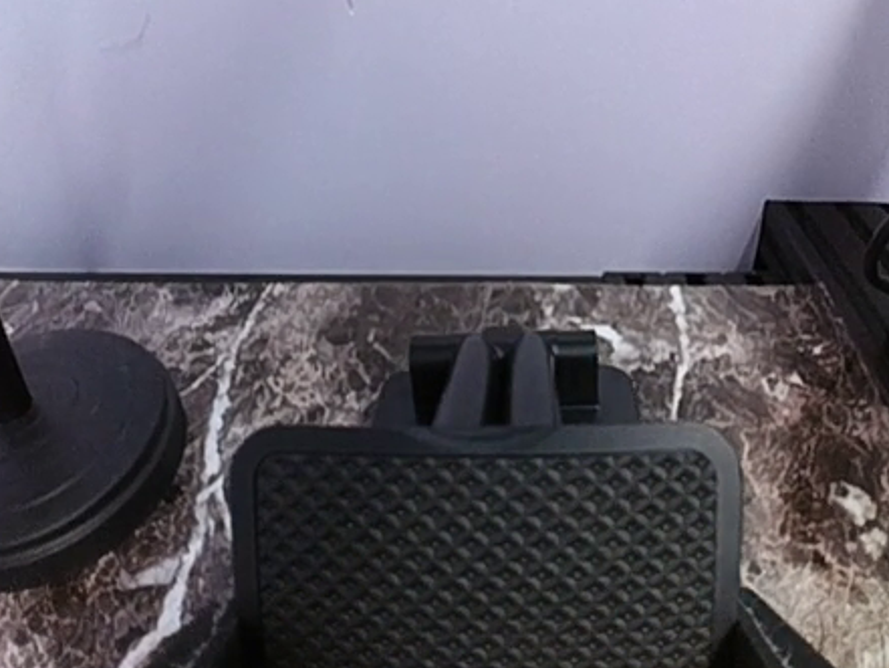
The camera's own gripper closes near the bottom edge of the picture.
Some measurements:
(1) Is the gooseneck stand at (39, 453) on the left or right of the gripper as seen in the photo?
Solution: left
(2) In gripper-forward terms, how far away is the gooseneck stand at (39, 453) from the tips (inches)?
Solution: ~2.9 in
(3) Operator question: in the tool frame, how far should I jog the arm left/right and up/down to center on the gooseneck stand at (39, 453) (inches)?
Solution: left by 5.2 in, then down by 1.4 in
